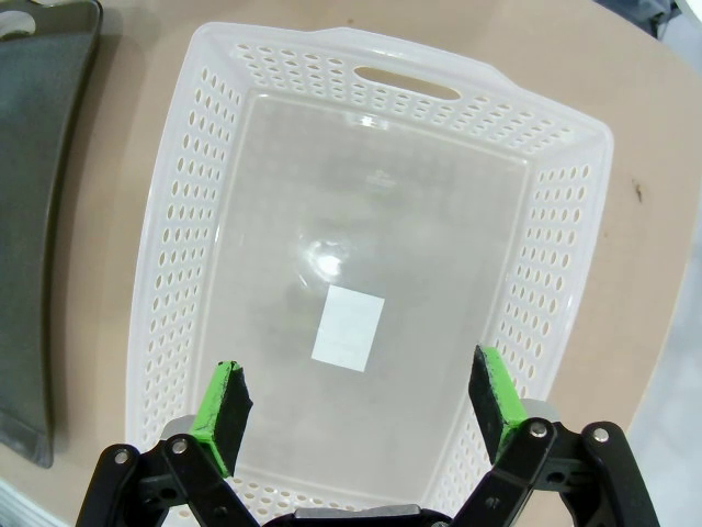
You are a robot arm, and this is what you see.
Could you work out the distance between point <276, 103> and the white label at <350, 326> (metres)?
Around 0.150 m.
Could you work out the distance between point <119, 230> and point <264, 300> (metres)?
Around 0.118 m.
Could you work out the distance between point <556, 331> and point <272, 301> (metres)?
Around 0.169 m.
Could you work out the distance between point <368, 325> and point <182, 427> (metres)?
Around 0.167 m.
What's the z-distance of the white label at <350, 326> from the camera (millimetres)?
The depth is 254 mm.
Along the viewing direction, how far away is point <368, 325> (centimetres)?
That's 25.4 cm.
